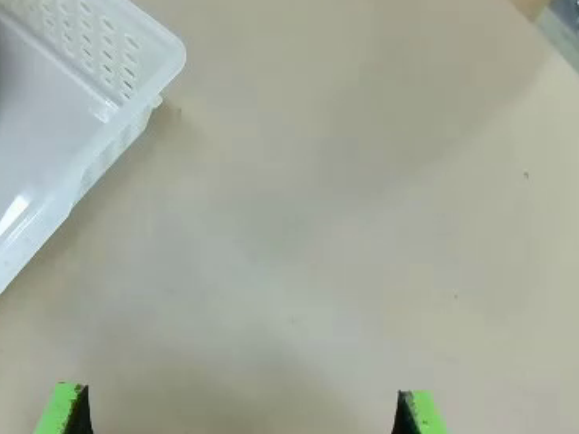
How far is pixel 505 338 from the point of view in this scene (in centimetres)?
30.2

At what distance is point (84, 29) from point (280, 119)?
109 millimetres

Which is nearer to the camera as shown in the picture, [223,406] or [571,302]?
[223,406]

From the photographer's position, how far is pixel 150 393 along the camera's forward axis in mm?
251

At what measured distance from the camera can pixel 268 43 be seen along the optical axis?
0.976 feet

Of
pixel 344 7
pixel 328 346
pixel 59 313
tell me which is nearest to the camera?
pixel 59 313

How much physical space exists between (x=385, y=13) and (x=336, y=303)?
170 mm

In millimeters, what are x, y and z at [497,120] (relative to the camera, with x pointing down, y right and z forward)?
(-57, 126, 326)

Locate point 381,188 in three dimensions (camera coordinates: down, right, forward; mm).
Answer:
(-15, 48, 298)

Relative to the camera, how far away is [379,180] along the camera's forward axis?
0.980ft

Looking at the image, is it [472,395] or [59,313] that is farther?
[472,395]

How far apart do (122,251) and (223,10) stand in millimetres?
140

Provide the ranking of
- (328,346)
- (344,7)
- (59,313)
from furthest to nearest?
(344,7), (328,346), (59,313)

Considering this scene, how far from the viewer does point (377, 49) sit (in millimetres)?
314

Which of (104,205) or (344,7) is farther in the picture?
(344,7)

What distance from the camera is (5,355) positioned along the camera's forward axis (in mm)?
236

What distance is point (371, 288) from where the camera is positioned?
287 millimetres

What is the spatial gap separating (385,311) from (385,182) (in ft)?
0.22

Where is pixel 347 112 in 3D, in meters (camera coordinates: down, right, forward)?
(-0.055, 0.032, 0.301)

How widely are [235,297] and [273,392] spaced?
4.9 cm

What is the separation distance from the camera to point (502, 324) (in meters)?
0.30

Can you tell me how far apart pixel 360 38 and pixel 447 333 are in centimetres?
16.8

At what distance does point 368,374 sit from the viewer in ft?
0.91
